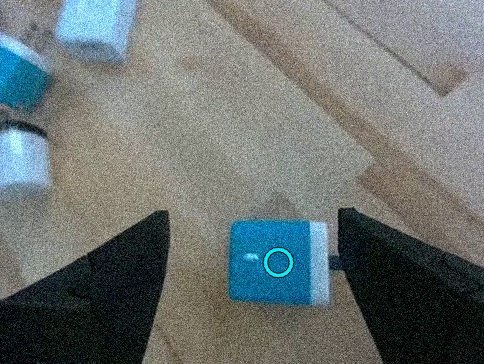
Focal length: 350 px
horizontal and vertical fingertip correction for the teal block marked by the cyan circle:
Right 0.4 inches, down 1.1 inches
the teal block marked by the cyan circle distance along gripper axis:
0.9 inches
